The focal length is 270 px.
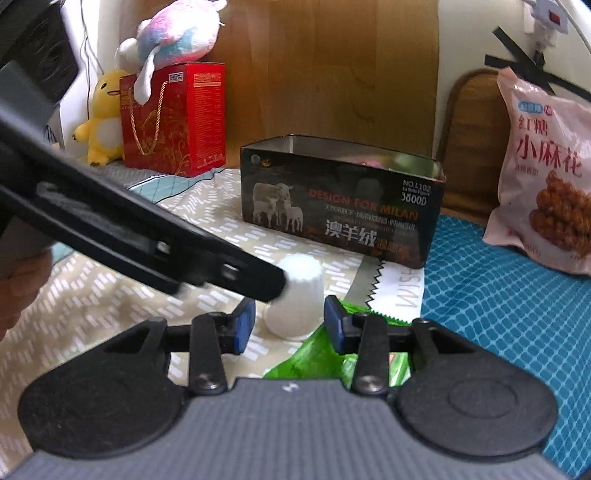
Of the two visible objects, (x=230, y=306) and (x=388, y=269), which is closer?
(x=230, y=306)

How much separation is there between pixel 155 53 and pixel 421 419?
46.7cm

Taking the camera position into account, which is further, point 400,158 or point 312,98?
point 312,98

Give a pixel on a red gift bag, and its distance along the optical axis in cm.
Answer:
[173, 118], 39.0 cm

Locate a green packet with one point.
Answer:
[314,358]

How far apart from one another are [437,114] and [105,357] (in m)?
0.421

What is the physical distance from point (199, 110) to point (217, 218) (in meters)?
0.217

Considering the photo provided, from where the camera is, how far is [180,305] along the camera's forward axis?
184 millimetres

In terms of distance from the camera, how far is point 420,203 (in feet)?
0.666

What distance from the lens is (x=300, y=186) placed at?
0.818 ft

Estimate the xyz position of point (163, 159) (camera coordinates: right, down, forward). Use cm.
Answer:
(-21.6, -13.5, 43.8)

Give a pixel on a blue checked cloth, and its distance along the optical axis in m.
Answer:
(498, 295), 0.179 m

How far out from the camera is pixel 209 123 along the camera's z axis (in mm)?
430

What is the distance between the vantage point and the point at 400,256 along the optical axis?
23.0 cm

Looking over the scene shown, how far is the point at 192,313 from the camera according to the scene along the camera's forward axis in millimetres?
177

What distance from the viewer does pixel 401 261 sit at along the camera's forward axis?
232mm

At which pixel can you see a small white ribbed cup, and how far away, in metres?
(295,295), 0.137 metres

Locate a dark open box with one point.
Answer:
(343, 210)

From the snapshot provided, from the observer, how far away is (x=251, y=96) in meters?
0.431

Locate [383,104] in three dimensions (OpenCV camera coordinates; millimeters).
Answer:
(138, -188, 342)

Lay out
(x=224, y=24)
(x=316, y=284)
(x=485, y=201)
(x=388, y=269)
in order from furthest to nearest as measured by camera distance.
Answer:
(x=224, y=24)
(x=485, y=201)
(x=388, y=269)
(x=316, y=284)

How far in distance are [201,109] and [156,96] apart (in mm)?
86
